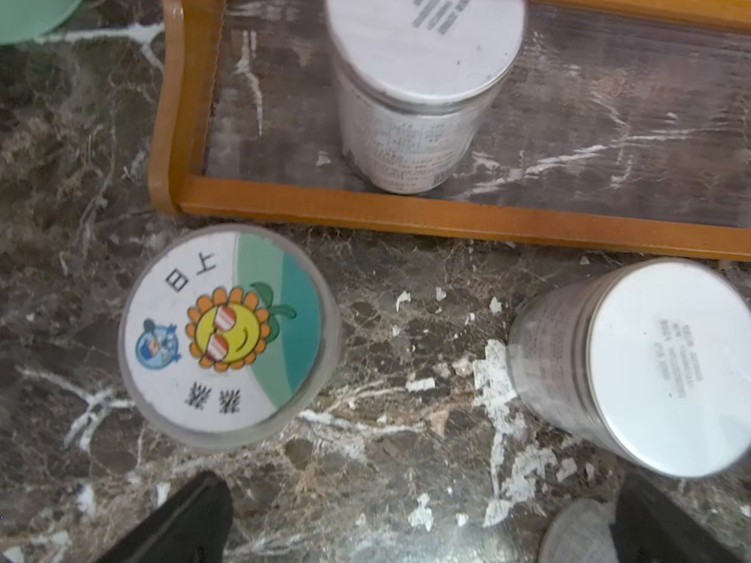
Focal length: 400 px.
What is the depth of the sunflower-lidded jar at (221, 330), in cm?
15.6
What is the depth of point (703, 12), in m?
0.132
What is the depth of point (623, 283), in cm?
17.2
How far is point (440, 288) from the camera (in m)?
0.262
